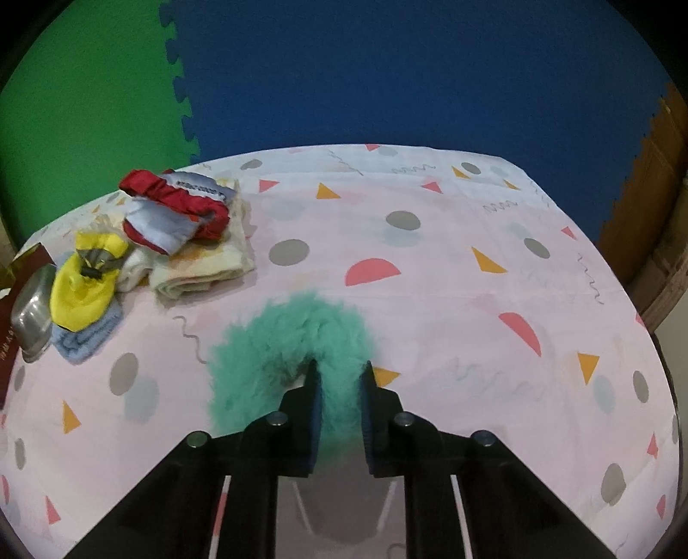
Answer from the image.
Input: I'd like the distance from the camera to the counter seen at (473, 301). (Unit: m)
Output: roughly 0.162 m
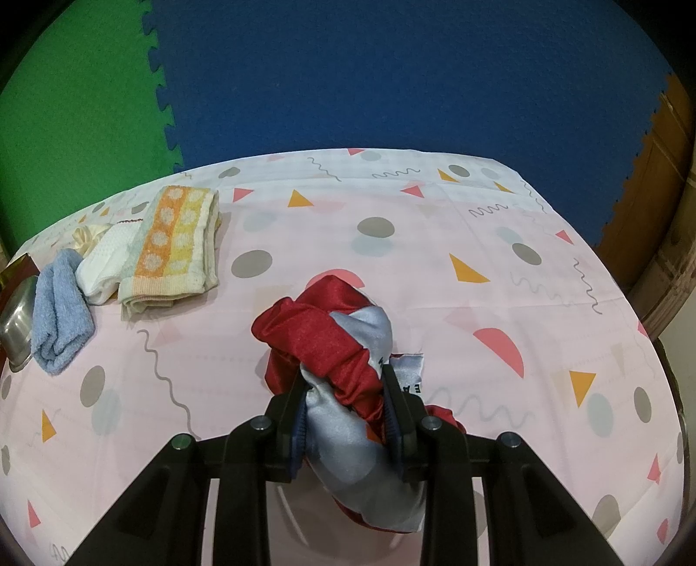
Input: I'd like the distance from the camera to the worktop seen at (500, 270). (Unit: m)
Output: roughly 0.182 m
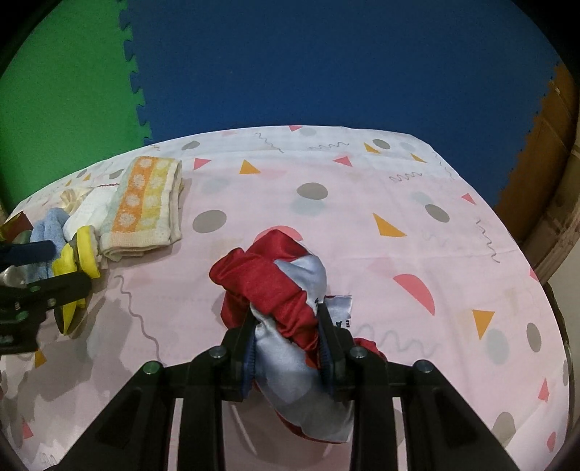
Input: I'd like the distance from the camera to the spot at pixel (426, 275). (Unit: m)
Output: roughly 0.148 m
